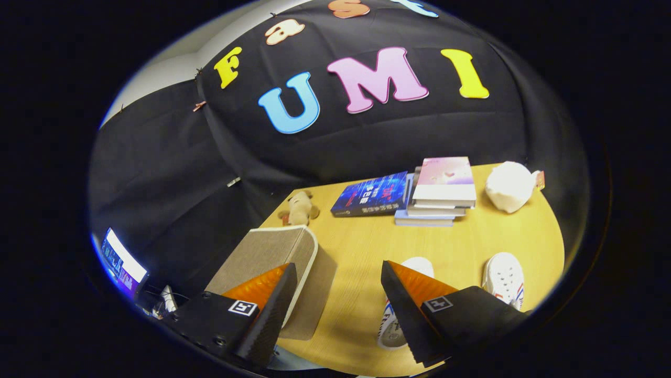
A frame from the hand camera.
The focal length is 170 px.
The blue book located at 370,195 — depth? Roughly 56.4 cm
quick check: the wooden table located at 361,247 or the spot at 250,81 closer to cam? The wooden table located at 361,247
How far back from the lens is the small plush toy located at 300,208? Roughly 68.1 cm
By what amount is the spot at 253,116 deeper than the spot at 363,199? Roughly 24.7 cm
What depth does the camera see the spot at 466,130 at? Roughly 54.4 cm
